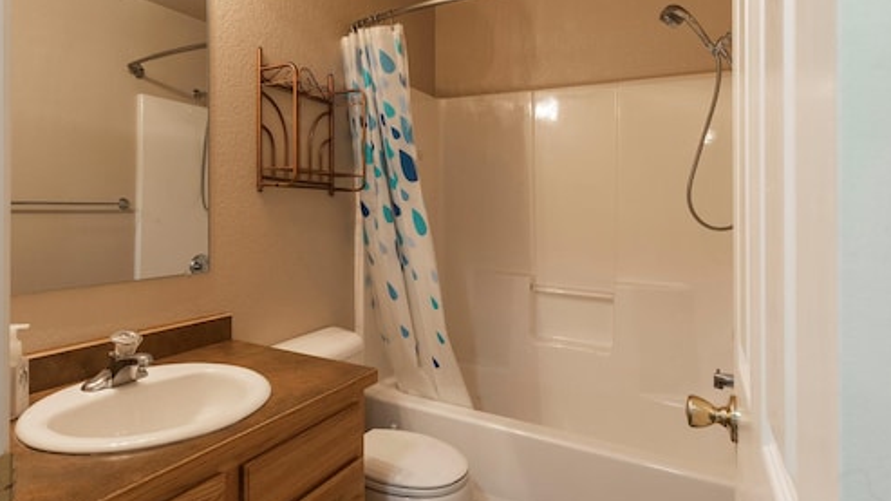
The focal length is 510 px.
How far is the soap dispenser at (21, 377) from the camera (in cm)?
99.6
